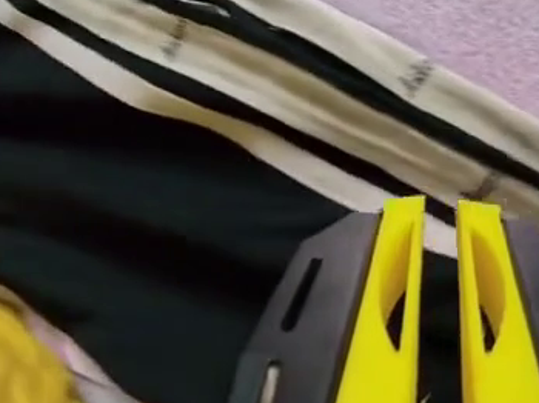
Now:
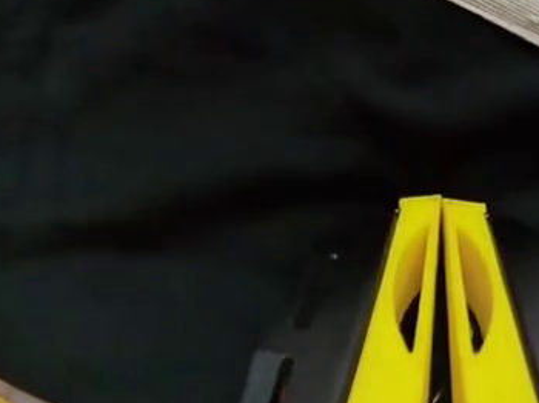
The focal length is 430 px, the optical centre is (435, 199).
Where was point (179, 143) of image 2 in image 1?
[128, 141]
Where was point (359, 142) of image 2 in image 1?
[221, 151]
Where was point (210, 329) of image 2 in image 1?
[127, 263]
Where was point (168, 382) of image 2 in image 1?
[96, 298]
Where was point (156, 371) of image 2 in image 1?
[91, 289]
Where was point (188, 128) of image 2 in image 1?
[134, 132]
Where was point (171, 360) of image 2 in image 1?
[101, 282]
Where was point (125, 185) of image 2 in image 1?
[95, 163]
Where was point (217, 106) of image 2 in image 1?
[150, 122]
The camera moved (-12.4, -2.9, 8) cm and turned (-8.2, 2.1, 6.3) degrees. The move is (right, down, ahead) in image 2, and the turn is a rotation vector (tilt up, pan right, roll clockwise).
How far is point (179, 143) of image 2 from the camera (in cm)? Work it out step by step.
Same point in image 1: (128, 141)
Lens distortion: too large to triangulate
Depth by eye: about 16.8 cm
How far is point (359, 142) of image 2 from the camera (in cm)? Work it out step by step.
Same point in image 1: (221, 151)
Lens distortion: too large to triangulate
Depth by eye: about 17.2 cm
